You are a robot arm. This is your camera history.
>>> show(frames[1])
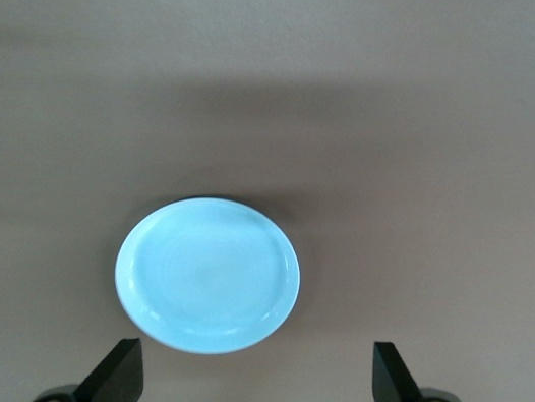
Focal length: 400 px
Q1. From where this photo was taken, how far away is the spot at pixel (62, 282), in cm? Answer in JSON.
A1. {"value_cm": 41.8}

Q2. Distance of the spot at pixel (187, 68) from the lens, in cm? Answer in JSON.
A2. {"value_cm": 34.7}

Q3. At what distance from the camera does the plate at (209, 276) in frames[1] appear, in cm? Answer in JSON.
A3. {"value_cm": 42.1}

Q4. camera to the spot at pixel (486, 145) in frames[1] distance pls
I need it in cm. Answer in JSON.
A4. {"value_cm": 38.2}

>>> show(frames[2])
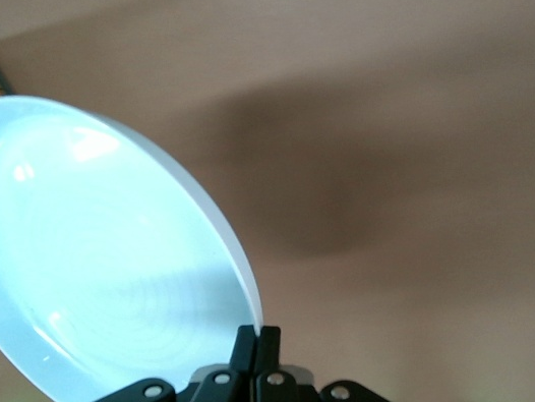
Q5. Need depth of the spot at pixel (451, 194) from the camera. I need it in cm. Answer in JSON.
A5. {"value_cm": 39.1}

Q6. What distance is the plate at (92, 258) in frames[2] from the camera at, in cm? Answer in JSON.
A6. {"value_cm": 19.7}

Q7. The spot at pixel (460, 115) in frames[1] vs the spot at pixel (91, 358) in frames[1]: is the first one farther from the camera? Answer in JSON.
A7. {"value": false}

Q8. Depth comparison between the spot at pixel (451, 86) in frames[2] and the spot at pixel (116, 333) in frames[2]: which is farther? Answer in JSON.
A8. {"value": "spot at pixel (451, 86) in frames[2]"}

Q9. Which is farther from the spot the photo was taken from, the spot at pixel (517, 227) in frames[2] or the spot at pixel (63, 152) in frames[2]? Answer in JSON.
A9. {"value": "spot at pixel (517, 227) in frames[2]"}

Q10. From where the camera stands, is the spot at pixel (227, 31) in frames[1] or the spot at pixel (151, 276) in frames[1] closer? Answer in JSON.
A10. {"value": "spot at pixel (227, 31) in frames[1]"}

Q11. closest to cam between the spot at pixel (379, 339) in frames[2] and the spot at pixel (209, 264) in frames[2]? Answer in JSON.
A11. {"value": "spot at pixel (209, 264) in frames[2]"}

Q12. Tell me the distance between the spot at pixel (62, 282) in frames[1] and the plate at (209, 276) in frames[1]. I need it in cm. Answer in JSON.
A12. {"value_cm": 15.2}

